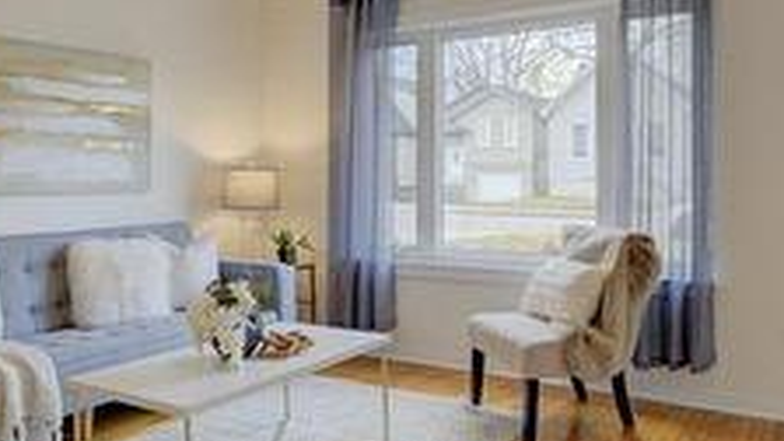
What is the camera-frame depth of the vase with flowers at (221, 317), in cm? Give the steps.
Edge pixels: (226, 279), (226, 366)
Real size across the line of sight ≈ 31.1 cm
Size in pixels = 366 - 279 = 87 px
Focal length ≈ 720 px
Distance = focal length · real size / size in pixels = 720 · 31.1 / 87 = 257.4 cm
